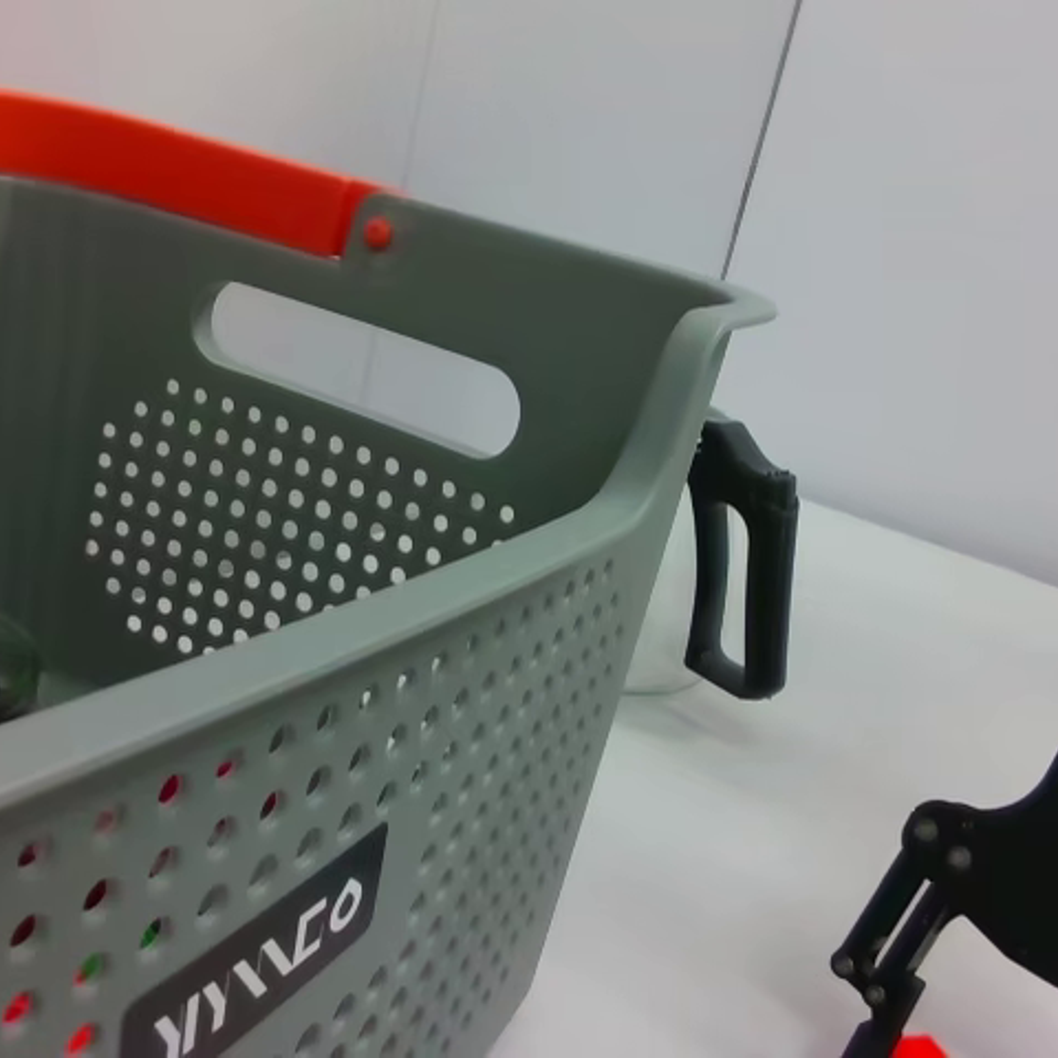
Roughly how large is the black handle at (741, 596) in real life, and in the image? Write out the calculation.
Real size ≈ 10.5 cm
Endpoints: (740, 695), (743, 426)
Size in pixels = √((743 - 740)² + (695 - 426)²) = 269 px
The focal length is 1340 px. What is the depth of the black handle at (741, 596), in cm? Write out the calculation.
Depth = focal length × real size / size in pixels = 1340 × 10.5 / 269 = 52.3 cm
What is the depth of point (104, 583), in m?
0.444
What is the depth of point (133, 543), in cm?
43.6
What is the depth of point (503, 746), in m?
0.255
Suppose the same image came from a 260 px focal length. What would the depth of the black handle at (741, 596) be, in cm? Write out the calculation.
Depth = focal length × real size / size in pixels = 260 × 10.5 / 269 = 10.1 cm
